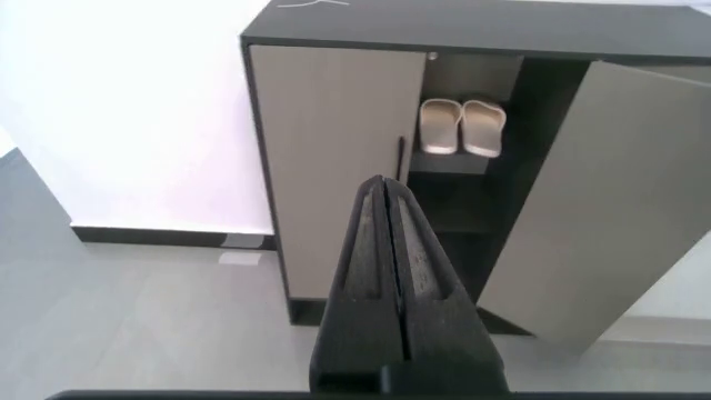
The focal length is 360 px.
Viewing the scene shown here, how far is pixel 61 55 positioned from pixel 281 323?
0.620 m

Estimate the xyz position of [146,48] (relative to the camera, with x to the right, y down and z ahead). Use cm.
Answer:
(-33.0, -24.7, 57.4)

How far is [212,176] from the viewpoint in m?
0.746

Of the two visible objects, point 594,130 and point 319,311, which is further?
point 319,311

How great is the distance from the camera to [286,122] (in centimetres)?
42.3

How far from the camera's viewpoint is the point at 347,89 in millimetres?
395

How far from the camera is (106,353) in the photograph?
0.702 meters

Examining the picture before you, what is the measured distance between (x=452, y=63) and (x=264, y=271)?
59.9 cm

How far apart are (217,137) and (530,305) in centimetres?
64.3

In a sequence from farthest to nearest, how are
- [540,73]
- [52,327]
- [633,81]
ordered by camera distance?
[52,327], [540,73], [633,81]

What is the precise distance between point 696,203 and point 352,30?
427mm

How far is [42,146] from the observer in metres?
0.701

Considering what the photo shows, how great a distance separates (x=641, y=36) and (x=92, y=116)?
0.850 metres

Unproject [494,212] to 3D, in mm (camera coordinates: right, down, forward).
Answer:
(248, 17, 629)

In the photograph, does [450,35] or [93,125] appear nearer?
[450,35]

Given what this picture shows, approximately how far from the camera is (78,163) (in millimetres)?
729

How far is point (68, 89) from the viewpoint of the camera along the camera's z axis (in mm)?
621

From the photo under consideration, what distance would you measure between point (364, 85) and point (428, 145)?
144mm

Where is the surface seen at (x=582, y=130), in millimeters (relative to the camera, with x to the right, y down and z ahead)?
(268, -85, 417)

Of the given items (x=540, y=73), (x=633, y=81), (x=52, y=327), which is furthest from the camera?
(x=52, y=327)

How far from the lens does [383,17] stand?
41.5 cm

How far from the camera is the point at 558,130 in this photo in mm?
433

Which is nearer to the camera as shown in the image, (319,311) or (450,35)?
(450,35)
